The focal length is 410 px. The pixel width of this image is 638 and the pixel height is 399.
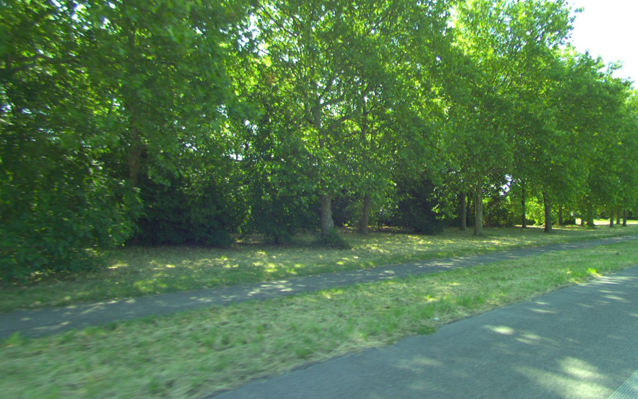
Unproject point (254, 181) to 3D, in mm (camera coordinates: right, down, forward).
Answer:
(-3202, -826, 20411)

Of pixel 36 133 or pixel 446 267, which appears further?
pixel 446 267

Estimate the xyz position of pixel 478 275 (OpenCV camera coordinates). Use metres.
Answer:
(3.99, 1.83, 10.37)

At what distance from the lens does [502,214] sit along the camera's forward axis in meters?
54.0

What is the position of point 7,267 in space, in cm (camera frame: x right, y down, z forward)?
(-693, 145, 906)

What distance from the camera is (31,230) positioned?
31.5 feet

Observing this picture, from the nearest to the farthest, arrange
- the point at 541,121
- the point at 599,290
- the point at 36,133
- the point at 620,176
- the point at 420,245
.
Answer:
the point at 599,290 < the point at 36,133 < the point at 420,245 < the point at 541,121 < the point at 620,176

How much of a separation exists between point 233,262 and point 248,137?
751 cm

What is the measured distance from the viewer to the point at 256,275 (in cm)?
1102

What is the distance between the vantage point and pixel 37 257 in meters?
9.34

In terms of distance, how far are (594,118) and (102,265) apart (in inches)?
996

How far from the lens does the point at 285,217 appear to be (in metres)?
21.7

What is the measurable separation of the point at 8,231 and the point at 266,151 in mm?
12602

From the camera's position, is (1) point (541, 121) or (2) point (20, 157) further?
(1) point (541, 121)

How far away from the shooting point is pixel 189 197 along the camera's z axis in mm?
17393

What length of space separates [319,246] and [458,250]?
621 cm

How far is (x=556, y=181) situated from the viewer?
79.7ft

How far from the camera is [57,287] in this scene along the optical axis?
920 cm

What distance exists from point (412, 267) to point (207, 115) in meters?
8.15

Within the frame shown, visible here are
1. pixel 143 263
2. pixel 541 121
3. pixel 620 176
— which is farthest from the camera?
pixel 620 176

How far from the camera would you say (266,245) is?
19760 mm

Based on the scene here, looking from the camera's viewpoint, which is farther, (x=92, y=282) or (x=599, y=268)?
(x=599, y=268)

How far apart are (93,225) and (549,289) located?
10516 mm
